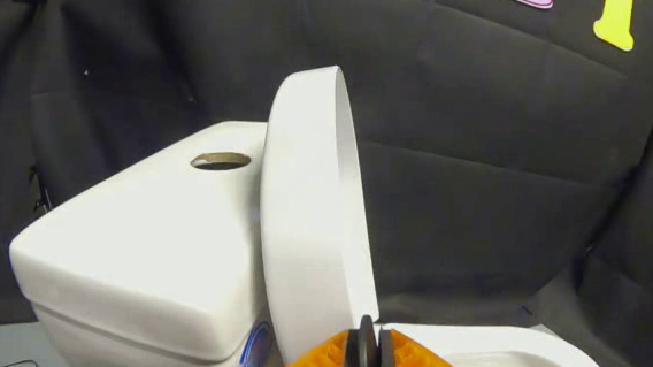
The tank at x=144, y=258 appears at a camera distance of 5.9 inches.
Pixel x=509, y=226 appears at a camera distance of 37.5 inches.
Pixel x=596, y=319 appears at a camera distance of 38.2 inches.
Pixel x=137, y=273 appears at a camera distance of 5.5 inches.
